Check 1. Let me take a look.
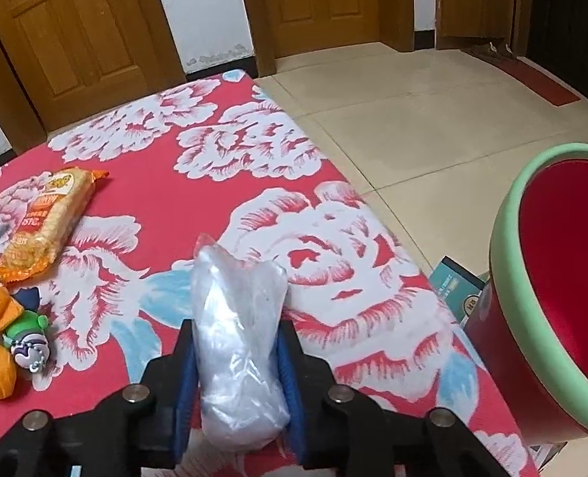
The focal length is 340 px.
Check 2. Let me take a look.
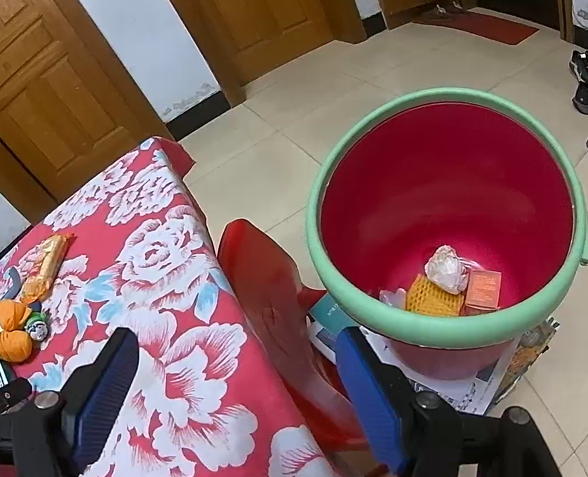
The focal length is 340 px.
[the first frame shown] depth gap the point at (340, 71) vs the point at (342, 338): 143.5 centimeters.
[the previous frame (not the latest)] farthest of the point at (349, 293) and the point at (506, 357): The point at (506, 357).
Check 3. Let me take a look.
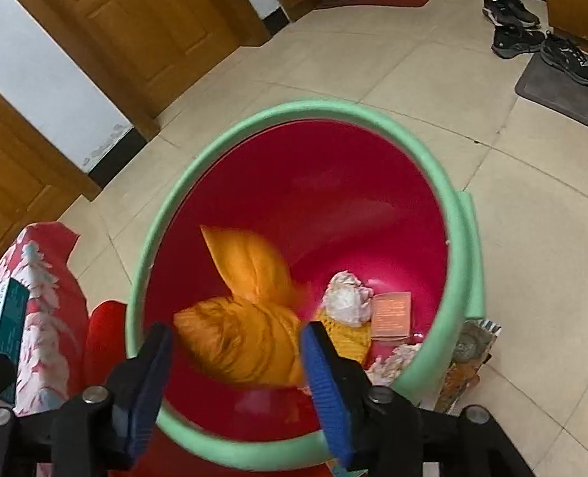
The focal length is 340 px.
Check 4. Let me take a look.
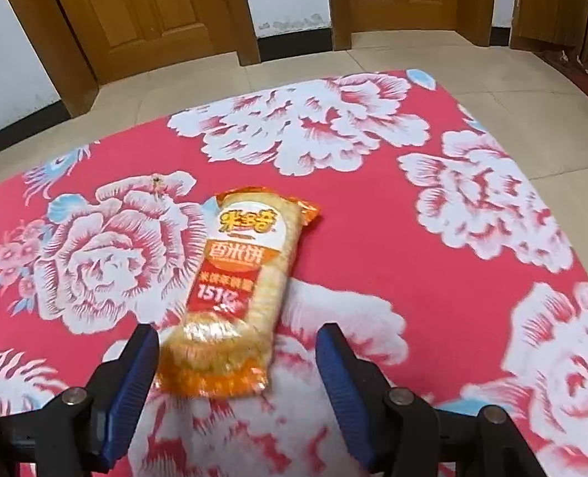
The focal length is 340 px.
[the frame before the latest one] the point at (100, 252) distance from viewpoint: 127.1 centimeters.
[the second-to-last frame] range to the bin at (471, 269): 15.7 centimeters.
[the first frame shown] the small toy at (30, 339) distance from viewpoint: 12.0 centimeters.
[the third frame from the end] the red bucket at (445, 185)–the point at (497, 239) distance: 10.1 centimeters.
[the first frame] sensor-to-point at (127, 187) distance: 21.2 centimeters.
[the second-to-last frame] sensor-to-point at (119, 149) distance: 156.8 centimeters.
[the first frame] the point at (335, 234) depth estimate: 16.9 centimeters.
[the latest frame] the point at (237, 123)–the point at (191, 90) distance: 131.8 centimeters.
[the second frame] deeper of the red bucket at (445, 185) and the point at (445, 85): The point at (445, 85).
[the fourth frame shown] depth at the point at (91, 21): 123.6 centimeters.
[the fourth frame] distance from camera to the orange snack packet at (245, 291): 12.8 centimeters.
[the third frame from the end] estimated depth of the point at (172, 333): 21.5 centimeters.
